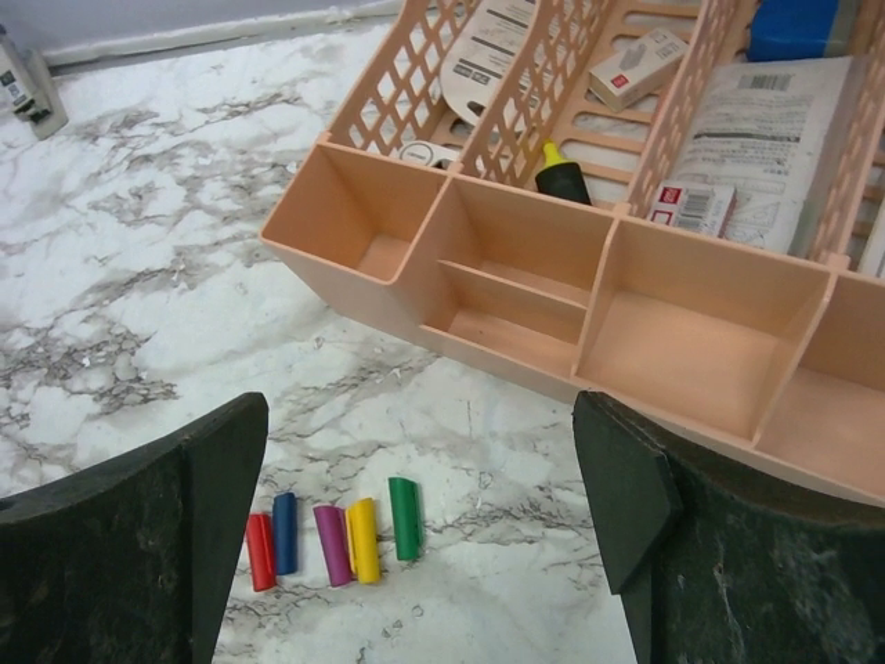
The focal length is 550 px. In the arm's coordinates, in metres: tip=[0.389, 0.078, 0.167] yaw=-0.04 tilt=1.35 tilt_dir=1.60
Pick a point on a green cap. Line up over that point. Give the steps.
Green cap: at (404, 490)
Spot straight below the gripper: (506, 494)
Error right in the picture: about -0.051 m
Error up in the picture: about 0.003 m
Picture right, in the arm's axes = (cos(yaw), sin(yaw)) = (cos(-0.04), sin(-0.04)) = (0.999, -0.040)
Picture up, in the arm's axes = (-sin(yaw), cos(yaw)) = (0.040, 0.999)
Move = error right * picture right + error up * picture up = -0.051 * (0.999, -0.040) + 0.003 * (0.040, 0.999) = (-0.051, 0.005) m
Goal = tip + move = (0.389, 0.078) + (-0.051, 0.005) = (0.338, 0.083) m
Length of the move = sqrt((-0.051)^2 + 0.005^2) = 0.051 m
Lined up before moving (within 0.02 m)? 0.051 >= 0.02, so no
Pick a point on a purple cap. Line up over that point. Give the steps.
Purple cap: at (329, 518)
Spot straight below the gripper: (506, 494)
Error right in the picture: about -0.094 m
Error up in the picture: about -0.009 m
Picture right, in the arm's axes = (cos(yaw), sin(yaw)) = (cos(-0.04), sin(-0.04)) = (0.999, -0.040)
Picture up, in the arm's axes = (-sin(yaw), cos(yaw)) = (0.040, 0.999)
Move = error right * picture right + error up * picture up = -0.094 * (0.999, -0.040) + (-0.009) * (0.040, 0.999) = (-0.094, -0.005) m
Goal = tip + move = (0.389, 0.078) + (-0.094, -0.005) = (0.295, 0.073) m
Length of the move = sqrt((-0.094)^2 + (-0.005)^2) = 0.094 m
Lined up before moving (within 0.02 m)? 0.094 >= 0.02, so no
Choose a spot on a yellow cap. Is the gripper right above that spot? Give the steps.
Yellow cap: at (361, 512)
Spot straight below the gripper: (506, 494)
Error right in the picture: about -0.075 m
Error up in the picture: about -0.007 m
Picture right, in the arm's axes = (cos(yaw), sin(yaw)) = (cos(-0.04), sin(-0.04)) = (0.999, -0.040)
Picture up, in the arm's axes = (-sin(yaw), cos(yaw)) = (0.040, 0.999)
Move = error right * picture right + error up * picture up = -0.075 * (0.999, -0.040) + (-0.007) * (0.040, 0.999) = (-0.075, -0.004) m
Goal = tip + move = (0.389, 0.078) + (-0.075, -0.004) = (0.314, 0.074) m
Length of the move = sqrt((-0.075)^2 + (-0.004)^2) = 0.075 m
Lined up (within 0.02 m)? 0.075 >= 0.02, so no
